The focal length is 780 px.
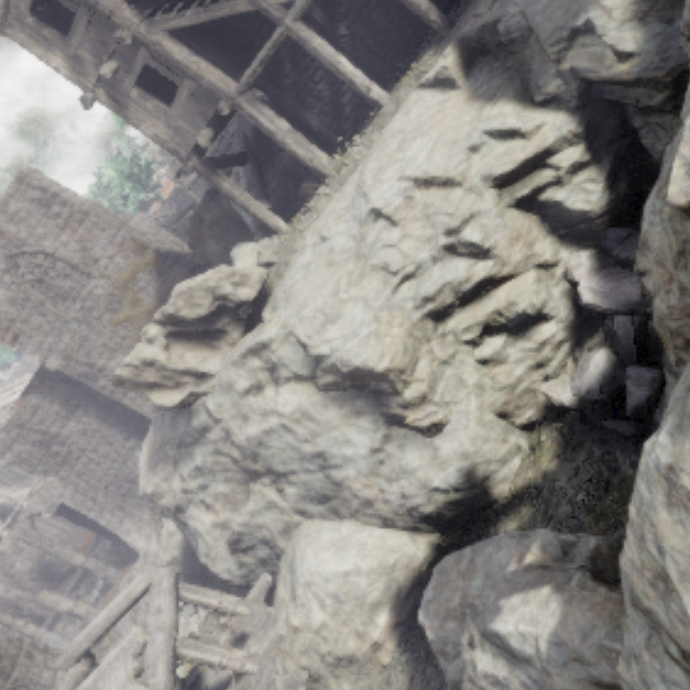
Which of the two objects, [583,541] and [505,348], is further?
[505,348]

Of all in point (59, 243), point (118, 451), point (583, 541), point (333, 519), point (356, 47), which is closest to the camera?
point (583, 541)

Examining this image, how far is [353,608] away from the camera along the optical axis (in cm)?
1671

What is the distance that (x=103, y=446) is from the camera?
3510 centimetres

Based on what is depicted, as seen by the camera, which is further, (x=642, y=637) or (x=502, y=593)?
(x=502, y=593)

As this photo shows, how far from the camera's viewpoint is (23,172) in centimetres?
3049

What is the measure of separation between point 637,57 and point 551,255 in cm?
425

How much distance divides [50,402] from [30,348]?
2.96 m

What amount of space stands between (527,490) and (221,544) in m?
8.83

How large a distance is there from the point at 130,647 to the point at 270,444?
15.3 feet

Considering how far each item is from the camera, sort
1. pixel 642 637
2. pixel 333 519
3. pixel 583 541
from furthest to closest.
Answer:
pixel 333 519, pixel 583 541, pixel 642 637

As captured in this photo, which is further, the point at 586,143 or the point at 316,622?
the point at 316,622

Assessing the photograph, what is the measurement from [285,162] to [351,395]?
26.8ft

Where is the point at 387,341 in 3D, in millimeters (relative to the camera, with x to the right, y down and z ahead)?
(913, -145, 15532)

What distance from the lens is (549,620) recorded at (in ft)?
29.5

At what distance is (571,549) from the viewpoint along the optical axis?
972 centimetres

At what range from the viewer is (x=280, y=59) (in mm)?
20773

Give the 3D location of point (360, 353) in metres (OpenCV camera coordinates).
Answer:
(0.39, 0.09, 15.59)

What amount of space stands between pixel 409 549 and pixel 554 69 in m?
10.1

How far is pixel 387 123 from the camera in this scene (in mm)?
17932

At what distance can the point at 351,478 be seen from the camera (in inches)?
674

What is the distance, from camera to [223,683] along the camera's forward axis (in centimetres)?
1903

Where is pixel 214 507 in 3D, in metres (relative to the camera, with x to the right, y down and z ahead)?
(-3.12, 3.91, 20.66)
